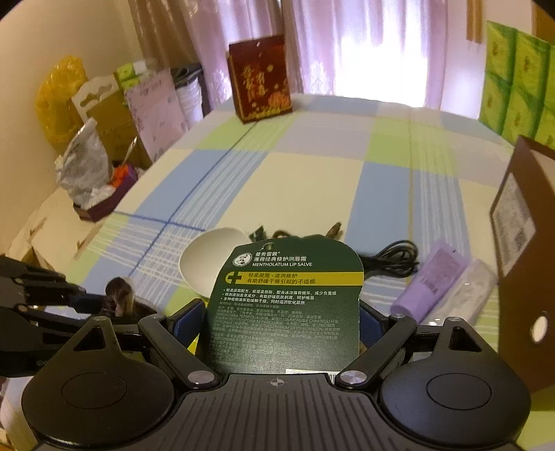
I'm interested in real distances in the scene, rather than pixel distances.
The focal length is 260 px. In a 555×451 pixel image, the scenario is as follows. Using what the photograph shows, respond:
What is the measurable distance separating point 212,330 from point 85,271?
27.4 cm

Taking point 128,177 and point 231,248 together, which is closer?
point 231,248

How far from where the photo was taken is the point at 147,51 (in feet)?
4.074

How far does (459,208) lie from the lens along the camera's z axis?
0.874 ft

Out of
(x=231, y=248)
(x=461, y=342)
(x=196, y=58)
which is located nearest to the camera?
(x=461, y=342)

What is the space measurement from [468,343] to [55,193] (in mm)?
1723

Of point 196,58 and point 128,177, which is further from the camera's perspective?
point 196,58

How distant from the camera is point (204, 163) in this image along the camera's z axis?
39.6 centimetres

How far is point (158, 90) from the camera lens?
3.172ft

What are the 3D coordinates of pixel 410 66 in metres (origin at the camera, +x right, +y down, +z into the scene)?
(0.678, -0.884, 0.968)

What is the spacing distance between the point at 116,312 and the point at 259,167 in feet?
0.899

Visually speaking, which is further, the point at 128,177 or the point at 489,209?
the point at 128,177

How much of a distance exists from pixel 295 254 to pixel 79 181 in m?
1.060

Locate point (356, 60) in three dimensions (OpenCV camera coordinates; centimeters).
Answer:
(41.5, -94.0, 107.5)

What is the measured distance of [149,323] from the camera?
0.085 meters

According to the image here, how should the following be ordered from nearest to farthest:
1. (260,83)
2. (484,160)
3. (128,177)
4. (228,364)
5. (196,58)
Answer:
(228,364) < (484,160) < (260,83) < (128,177) < (196,58)

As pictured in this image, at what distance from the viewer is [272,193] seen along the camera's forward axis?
32.5 centimetres

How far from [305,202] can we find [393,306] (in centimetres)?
16.4

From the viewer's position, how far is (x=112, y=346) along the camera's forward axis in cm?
6.3

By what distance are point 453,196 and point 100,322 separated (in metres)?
0.371

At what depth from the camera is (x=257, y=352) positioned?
0.114 metres

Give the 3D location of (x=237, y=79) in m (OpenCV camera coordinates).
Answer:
(-0.070, -0.286, 0.395)

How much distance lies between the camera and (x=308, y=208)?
299mm
